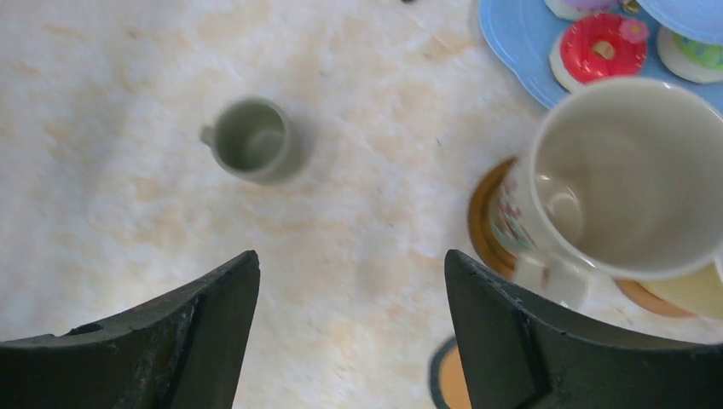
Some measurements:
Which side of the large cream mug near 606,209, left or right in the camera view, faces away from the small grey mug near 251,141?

Right

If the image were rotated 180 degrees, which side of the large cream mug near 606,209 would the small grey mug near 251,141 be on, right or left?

Right

